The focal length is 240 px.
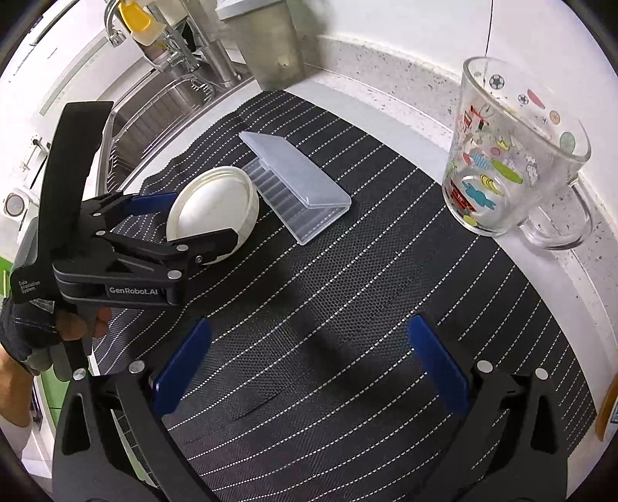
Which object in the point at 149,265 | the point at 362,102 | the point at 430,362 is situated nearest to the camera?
the point at 430,362

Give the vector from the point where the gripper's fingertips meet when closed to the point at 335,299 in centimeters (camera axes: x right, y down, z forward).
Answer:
(1.7, -0.2, 3.2)

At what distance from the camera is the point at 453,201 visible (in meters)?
0.147

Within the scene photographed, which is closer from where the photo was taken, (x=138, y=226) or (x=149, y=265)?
(x=149, y=265)

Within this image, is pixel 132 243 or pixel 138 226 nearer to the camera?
pixel 132 243

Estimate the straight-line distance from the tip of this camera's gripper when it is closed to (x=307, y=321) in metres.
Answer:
0.034

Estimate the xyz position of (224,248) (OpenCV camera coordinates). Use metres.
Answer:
(-0.058, -0.001, 0.156)

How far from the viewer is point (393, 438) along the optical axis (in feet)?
0.382

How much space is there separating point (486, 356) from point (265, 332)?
0.164 m

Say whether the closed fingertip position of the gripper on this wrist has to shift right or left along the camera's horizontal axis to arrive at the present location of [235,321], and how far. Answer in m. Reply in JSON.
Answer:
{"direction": "left", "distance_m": 0.058}

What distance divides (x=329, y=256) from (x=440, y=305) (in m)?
0.088

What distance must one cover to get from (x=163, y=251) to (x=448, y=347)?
0.485 ft

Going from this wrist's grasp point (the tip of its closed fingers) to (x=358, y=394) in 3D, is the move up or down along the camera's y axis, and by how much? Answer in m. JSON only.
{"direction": "down", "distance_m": 0.060}

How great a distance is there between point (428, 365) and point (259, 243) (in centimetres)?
15.0

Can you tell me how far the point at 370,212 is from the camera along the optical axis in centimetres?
17.8

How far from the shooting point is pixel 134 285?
0.322 feet

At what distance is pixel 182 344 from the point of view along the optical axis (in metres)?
0.080

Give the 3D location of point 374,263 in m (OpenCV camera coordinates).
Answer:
(0.046, 0.010, 0.164)

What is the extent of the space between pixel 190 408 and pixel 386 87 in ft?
1.240

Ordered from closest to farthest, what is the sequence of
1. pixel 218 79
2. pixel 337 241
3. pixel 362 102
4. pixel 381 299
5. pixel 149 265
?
pixel 149 265, pixel 381 299, pixel 337 241, pixel 362 102, pixel 218 79

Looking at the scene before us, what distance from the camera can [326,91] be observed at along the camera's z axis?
0.245 m

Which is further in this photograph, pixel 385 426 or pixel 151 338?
pixel 151 338

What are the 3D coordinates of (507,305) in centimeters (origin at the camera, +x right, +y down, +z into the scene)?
(14.7, 4.1, 12.6)

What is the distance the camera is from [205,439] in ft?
0.463

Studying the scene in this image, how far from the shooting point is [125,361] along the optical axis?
18.4 cm

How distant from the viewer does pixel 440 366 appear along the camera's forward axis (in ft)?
0.249

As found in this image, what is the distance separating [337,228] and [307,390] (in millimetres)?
120
